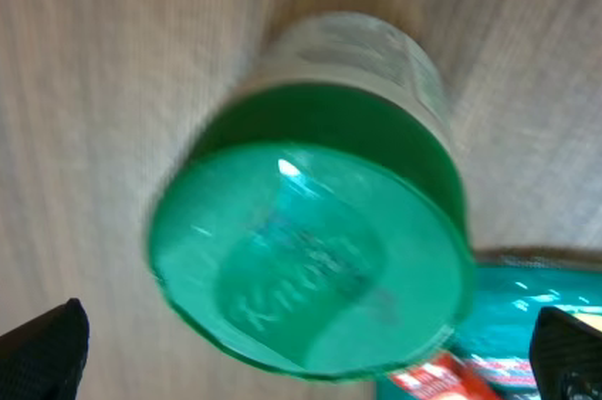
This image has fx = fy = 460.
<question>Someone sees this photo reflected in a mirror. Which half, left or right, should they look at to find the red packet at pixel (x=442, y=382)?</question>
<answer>left</answer>
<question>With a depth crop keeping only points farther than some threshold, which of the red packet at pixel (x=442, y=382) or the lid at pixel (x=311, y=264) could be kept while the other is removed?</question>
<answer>the red packet</answer>
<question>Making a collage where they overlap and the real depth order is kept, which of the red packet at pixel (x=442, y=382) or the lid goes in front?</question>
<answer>the lid</answer>
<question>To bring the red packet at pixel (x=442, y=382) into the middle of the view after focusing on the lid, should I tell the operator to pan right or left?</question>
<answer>right</answer>
